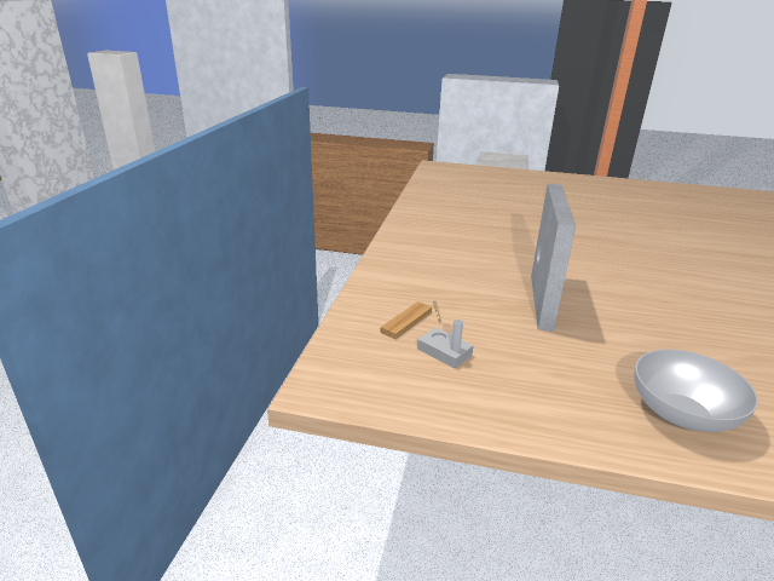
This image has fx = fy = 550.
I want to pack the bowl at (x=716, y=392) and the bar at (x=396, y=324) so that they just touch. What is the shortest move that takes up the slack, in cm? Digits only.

29

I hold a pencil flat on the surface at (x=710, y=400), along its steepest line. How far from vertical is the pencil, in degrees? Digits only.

57

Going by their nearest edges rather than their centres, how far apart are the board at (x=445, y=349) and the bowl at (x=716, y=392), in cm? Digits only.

19

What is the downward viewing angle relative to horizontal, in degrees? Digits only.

29

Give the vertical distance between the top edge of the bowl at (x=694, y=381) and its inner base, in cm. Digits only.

4

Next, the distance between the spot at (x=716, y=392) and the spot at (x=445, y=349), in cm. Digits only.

32

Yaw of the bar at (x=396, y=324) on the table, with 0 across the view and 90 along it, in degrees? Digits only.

53

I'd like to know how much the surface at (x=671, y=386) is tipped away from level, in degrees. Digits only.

32

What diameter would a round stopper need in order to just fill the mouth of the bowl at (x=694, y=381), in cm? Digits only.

12

